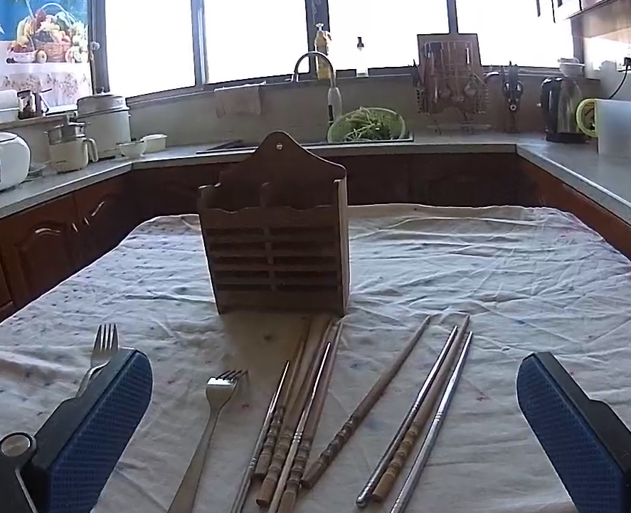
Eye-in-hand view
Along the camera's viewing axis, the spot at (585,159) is 95.1 cm out.
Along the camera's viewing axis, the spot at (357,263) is 58.2 cm out.
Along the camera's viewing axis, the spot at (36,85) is 176.5 cm out.
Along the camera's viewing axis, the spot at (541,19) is 153.5 cm out.
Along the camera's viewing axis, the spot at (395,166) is 140.9 cm out.
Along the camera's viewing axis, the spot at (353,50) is 193.1 cm out.
